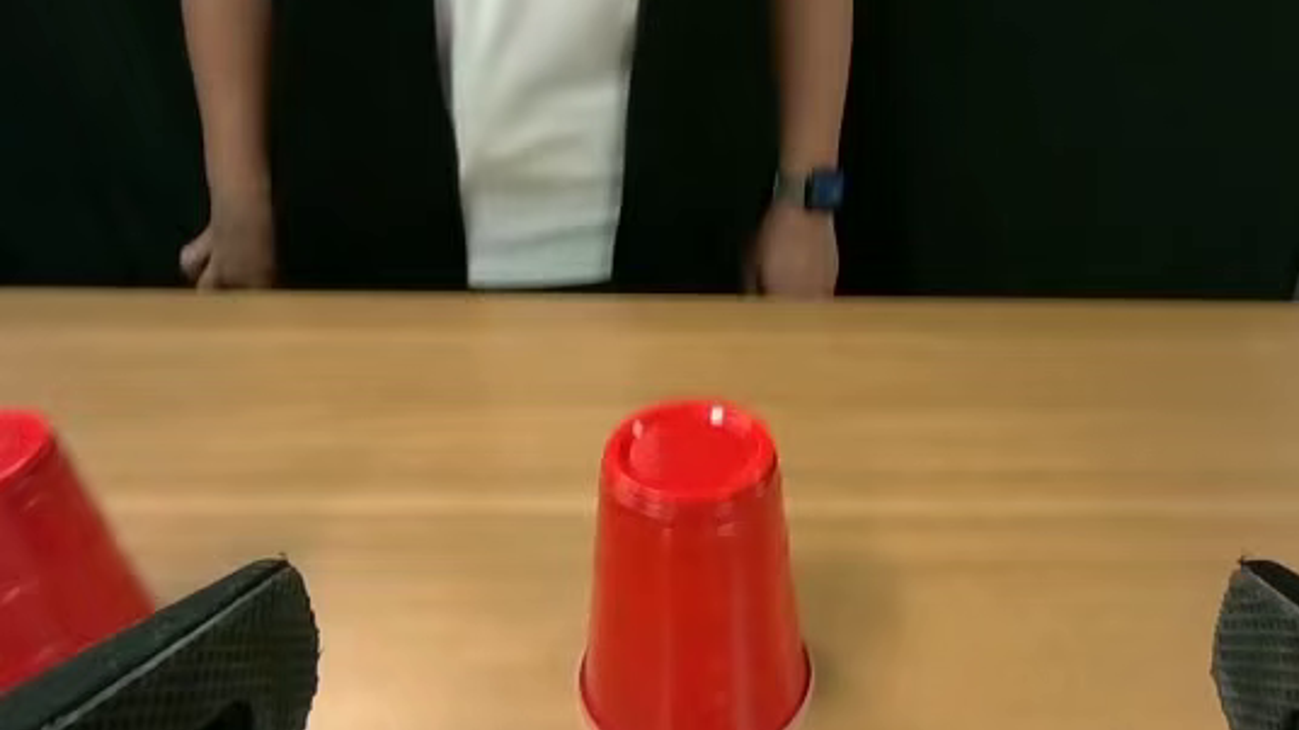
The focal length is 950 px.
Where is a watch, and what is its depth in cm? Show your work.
Position in the image: (820, 190)
Edge pixels: (774, 190), (844, 190)
Apparent size = 844 − 774 = 70 px
Real size ≈ 5.6 cm
Depth = focal length × real size / apparent size = 950 × 5.6 / 70 = 76.0 cm
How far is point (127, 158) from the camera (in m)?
0.82
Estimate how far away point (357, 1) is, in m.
0.67
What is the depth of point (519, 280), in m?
0.77
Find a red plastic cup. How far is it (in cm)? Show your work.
Position in the image: (696, 675)
Edge pixels: (594, 585), (791, 585)
Apparent size = 791 − 594 = 197 px
Real size ≈ 7.1 cm
Depth = focal length × real size / apparent size = 950 × 7.1 / 197 = 34.2 cm
